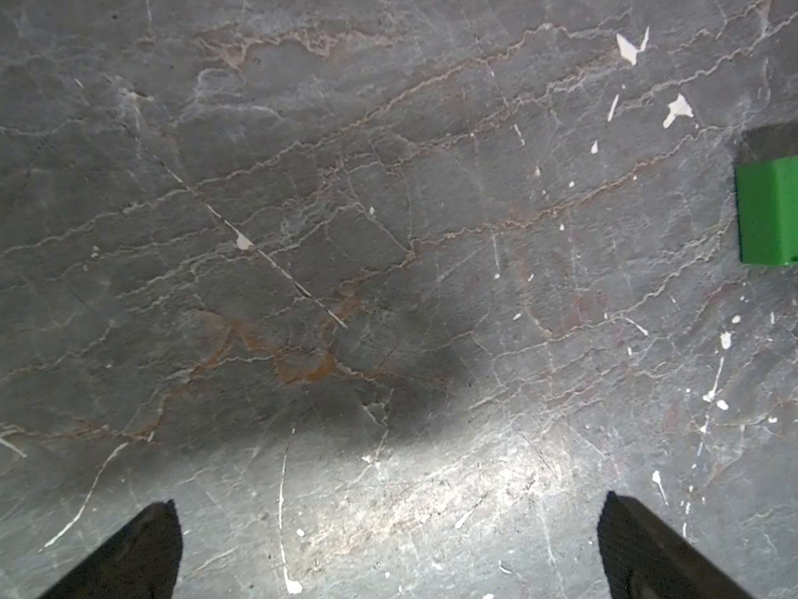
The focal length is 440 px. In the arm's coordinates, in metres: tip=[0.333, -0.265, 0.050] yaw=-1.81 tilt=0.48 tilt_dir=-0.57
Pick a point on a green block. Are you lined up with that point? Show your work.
Green block: pixel (797, 193)
Where the gripper would land: (371, 463)
Gap right in the picture ≈ 0.126 m
Gap up in the picture ≈ 0.074 m
Picture right, in the arm's axes = (cos(yaw), sin(yaw)) = (cos(-1.81), sin(-1.81)) = (-0.237, -0.972)
Picture up, in the arm's axes = (-sin(yaw), cos(yaw)) = (0.972, -0.237)
Move = gap right × picture right + gap up × picture up = 0.126 × (-0.237, -0.972) + 0.074 × (0.972, -0.237) = (0.042, -0.140) m
Target = tip + move = (0.333, -0.265) + (0.042, -0.140) = (0.375, -0.405) m
Length of the move = √(0.042² + (-0.140)²) = 0.146 m
Lined up (within 0.02 m)? 0.146 ≥ 0.02, so no
